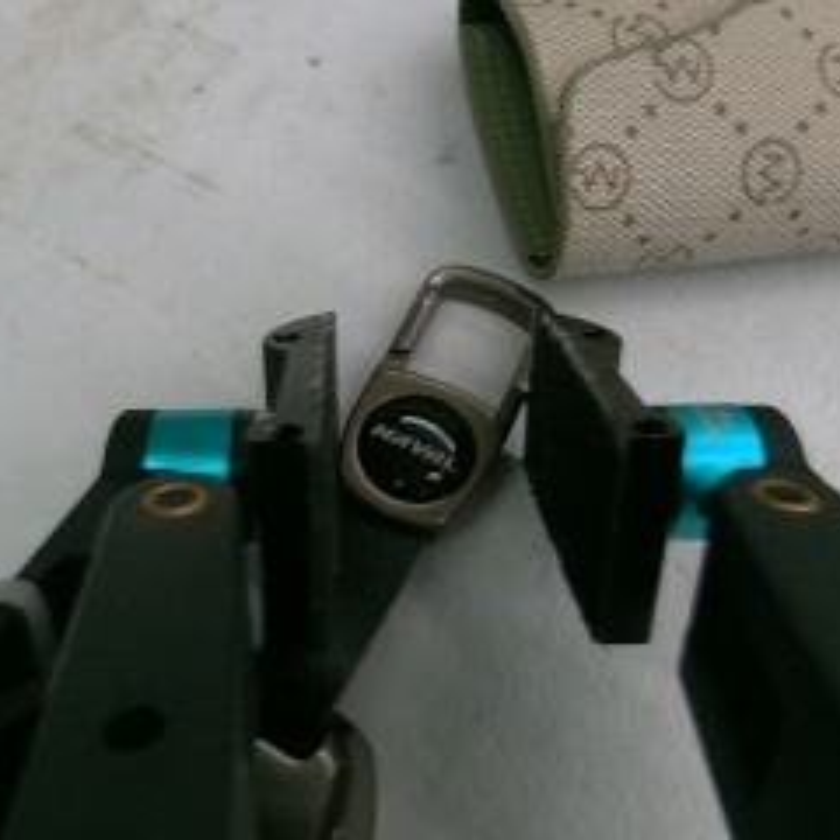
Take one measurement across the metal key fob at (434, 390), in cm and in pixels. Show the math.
True size ≈ 1.9 cm
Opposite edges: (380, 364), (509, 428)
Size in pixels = √((509 - 380)² + (428 - 364)²) = 144 px
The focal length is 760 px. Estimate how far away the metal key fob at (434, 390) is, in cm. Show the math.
Depth = focal length × true size / size in pixels = 760 × 1.9 / 144 = 10.0 cm
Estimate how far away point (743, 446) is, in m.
0.080
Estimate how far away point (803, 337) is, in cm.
12.0
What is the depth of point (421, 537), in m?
0.097
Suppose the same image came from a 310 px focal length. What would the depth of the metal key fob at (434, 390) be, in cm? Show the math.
Depth = focal length × true size / size in pixels = 310 × 1.9 / 144 = 4.1 cm
